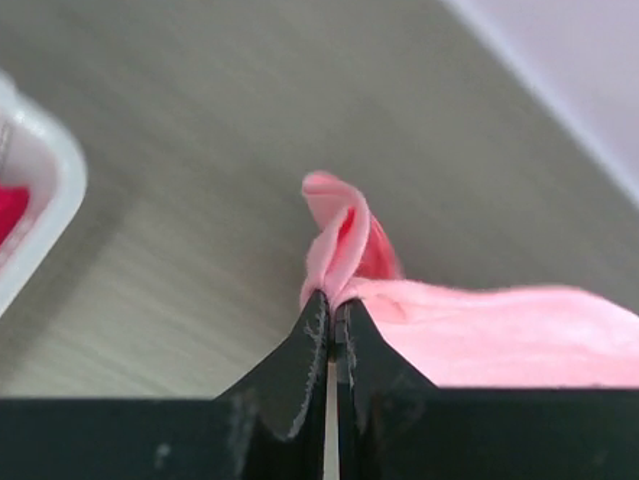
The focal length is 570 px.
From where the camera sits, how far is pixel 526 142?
0.637m

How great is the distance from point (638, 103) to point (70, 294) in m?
0.588

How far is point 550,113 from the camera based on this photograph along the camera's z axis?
2.166 ft

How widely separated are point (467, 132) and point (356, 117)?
0.138 m

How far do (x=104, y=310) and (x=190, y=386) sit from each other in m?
0.087

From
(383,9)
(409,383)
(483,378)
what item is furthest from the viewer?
(383,9)

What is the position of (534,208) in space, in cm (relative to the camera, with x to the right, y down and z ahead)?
(24.4, -3.5, 63.3)

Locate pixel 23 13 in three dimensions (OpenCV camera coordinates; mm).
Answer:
(-212, -163, 415)

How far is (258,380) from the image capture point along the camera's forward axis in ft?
0.290

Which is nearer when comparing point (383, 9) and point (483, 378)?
point (483, 378)

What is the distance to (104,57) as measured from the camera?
1.433 ft

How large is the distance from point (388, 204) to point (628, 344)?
0.983ft

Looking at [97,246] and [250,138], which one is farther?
[250,138]

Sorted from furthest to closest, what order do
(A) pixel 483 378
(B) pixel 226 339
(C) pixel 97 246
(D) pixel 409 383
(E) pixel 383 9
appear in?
1. (E) pixel 383 9
2. (B) pixel 226 339
3. (C) pixel 97 246
4. (A) pixel 483 378
5. (D) pixel 409 383

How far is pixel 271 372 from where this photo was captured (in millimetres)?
92

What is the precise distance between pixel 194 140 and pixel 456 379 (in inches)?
11.97

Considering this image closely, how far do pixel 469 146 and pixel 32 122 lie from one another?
16.70 inches

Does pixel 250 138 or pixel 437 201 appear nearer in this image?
pixel 250 138

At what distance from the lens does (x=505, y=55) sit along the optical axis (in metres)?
0.628

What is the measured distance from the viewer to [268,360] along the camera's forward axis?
97mm

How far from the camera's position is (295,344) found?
0.105 m

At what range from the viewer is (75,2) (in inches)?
16.99

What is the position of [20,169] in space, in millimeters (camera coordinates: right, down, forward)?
(-175, -41, 341)
